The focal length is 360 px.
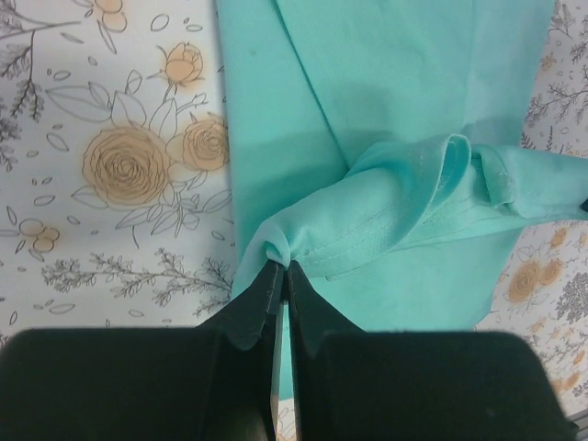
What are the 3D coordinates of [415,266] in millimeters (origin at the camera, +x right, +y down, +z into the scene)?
(89, 30, 247)

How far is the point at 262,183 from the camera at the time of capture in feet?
0.65

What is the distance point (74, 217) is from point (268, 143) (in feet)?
0.34

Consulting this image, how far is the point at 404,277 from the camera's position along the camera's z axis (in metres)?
0.24

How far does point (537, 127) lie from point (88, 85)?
0.32 m

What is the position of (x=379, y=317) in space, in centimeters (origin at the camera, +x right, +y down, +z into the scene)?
(6.4, 6.4, 24.7)

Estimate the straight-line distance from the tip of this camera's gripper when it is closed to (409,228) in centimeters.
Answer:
6.3

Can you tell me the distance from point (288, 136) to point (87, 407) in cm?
17.9

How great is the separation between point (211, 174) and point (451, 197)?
130 millimetres

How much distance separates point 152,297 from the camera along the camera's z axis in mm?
201

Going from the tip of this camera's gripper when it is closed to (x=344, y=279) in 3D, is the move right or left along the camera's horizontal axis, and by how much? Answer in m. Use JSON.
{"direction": "right", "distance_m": 0.038}

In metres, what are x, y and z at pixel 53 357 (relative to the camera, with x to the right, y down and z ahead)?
(-0.021, 0.012, 0.031)

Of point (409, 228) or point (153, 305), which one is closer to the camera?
point (409, 228)

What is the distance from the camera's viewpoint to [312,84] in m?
0.19

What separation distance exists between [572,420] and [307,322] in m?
0.65

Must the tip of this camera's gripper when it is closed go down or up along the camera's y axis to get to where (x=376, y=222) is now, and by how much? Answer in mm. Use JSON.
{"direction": "up", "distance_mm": 18}

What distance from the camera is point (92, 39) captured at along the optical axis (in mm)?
153

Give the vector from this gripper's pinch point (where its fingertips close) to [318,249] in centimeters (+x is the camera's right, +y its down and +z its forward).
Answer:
(1.5, -0.7, 1.2)

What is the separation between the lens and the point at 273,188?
201mm

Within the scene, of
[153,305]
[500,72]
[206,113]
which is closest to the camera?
[206,113]

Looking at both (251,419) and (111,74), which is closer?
(251,419)

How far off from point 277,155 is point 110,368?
174 millimetres

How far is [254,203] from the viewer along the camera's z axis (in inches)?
7.88

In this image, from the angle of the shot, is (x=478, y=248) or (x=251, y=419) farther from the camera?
(x=478, y=248)

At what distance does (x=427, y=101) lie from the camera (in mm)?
215

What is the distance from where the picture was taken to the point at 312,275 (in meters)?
0.17

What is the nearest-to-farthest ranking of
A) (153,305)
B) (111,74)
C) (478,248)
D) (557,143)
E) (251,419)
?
(251,419), (111,74), (153,305), (478,248), (557,143)
